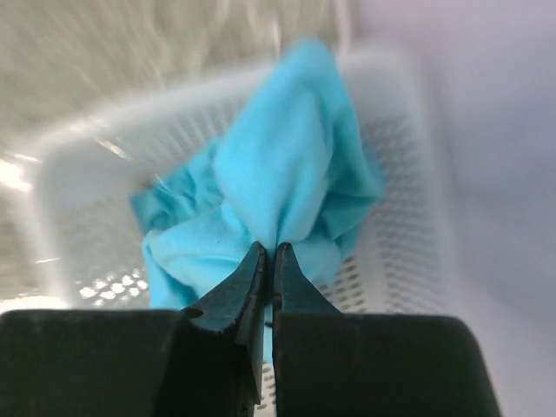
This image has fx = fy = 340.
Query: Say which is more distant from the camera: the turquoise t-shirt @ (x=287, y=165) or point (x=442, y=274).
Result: point (x=442, y=274)
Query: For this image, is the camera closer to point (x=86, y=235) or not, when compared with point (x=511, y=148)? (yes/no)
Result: no
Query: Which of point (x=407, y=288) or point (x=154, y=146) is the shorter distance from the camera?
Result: point (x=154, y=146)
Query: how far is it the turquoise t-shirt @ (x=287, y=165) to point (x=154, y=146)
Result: ~16.1 cm
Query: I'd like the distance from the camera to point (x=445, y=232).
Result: ~25.6 cm
